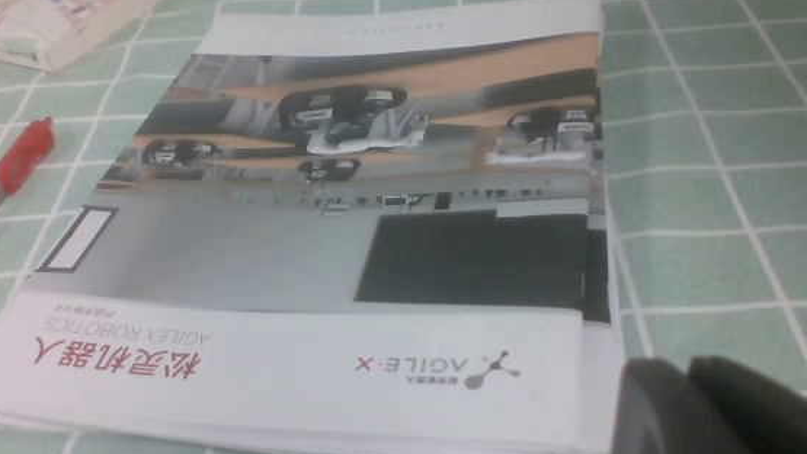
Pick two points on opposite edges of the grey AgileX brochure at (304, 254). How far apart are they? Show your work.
Actual size ≈ 21.9 cm
Endpoints: (35, 271), (607, 235)
Apparent size = √((607 - 35)² + (271 - 235)²) = 573 px
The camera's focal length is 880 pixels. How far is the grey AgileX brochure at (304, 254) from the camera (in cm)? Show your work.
Depth = focal length × actual size / apparent size = 880 × 21.9 / 573 = 33.6 cm
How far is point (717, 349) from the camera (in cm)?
28.7
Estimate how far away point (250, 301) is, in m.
0.319
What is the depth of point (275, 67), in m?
0.457
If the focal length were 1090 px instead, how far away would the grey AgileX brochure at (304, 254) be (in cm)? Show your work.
Depth = focal length × actual size / apparent size = 1090 × 21.9 / 573 = 41.7 cm
